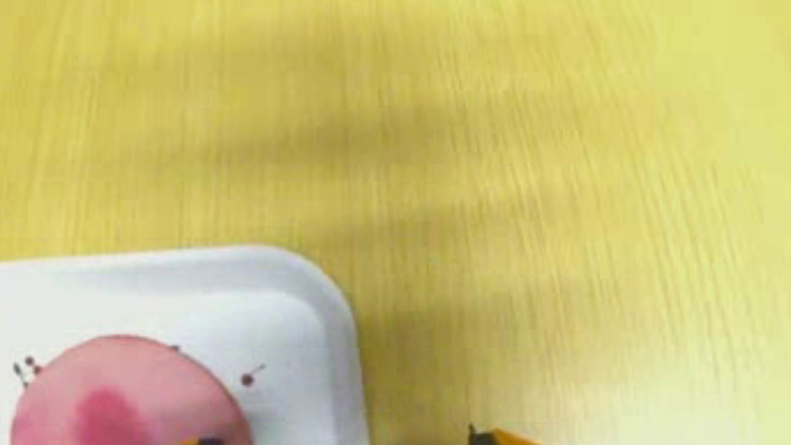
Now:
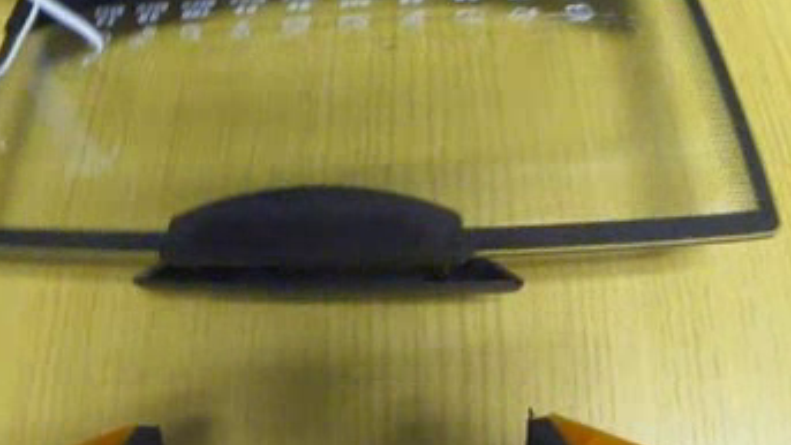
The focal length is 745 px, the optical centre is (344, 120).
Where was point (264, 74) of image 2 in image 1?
out of view
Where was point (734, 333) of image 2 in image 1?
out of view
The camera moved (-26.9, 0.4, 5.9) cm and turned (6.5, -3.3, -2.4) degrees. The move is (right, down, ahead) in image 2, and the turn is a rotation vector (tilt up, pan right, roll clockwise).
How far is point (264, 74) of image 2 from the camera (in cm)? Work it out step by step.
Same point in image 1: out of view, so can't triangulate
Estimated depth ≈ 25.3 cm
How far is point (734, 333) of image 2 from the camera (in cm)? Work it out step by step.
Same point in image 1: out of view, so can't triangulate
Estimated depth ≈ 18.7 cm
